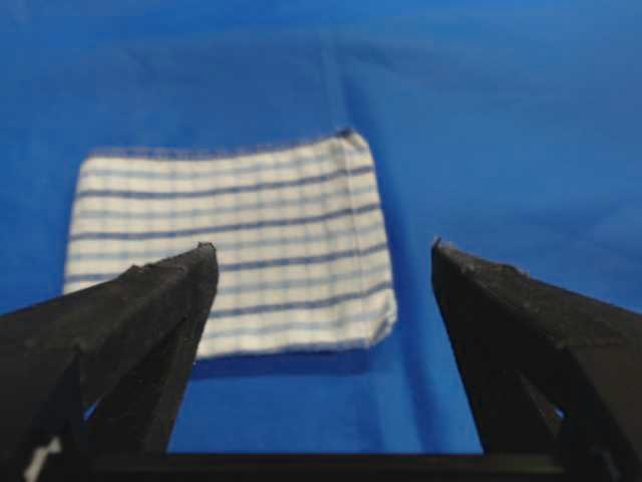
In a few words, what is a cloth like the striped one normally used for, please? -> Drying or wiping things.
What depth does the camera see the surface at (483,394) at, in cm? -> 13.0 cm
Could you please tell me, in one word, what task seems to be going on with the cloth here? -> Folding
Can you tell how far the towel located at (232,252) is from the camera, in cm? -> 37.1 cm
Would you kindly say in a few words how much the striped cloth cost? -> Can't tell from the photo.
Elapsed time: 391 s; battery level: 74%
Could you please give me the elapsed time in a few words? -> 391 s
